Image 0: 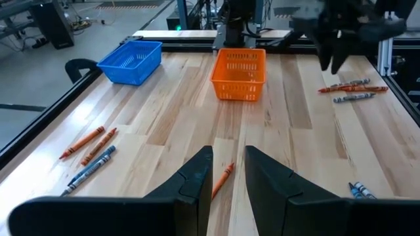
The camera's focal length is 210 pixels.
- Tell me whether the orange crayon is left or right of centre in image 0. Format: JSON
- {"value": "left"}
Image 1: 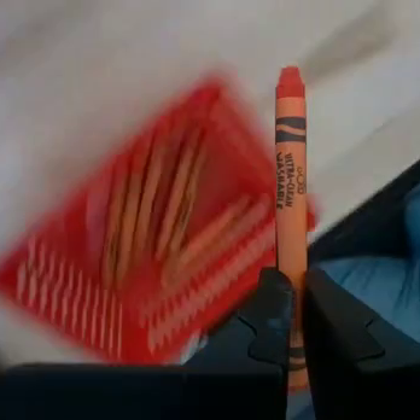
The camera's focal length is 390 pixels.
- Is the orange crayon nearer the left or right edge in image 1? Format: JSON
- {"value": "right"}
